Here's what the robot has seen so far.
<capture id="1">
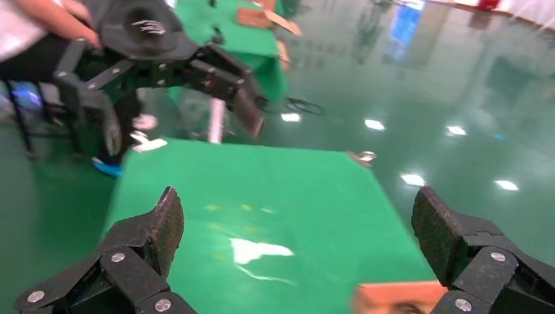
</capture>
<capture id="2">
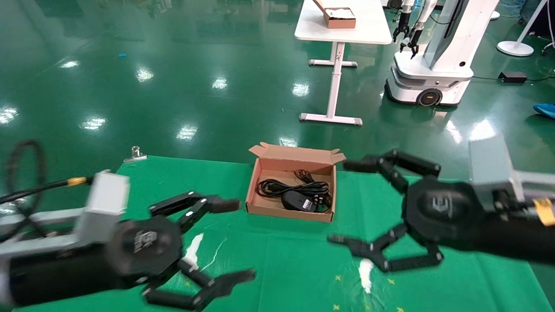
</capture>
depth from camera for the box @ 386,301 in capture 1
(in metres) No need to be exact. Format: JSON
{"estimate_m": 0.58}
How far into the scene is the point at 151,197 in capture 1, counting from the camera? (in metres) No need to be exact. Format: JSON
{"estimate_m": 0.69}
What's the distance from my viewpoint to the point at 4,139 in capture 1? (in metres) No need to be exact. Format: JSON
{"estimate_m": 1.70}
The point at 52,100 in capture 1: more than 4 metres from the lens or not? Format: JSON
{"estimate": false}
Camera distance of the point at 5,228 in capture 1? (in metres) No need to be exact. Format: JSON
{"estimate_m": 1.30}
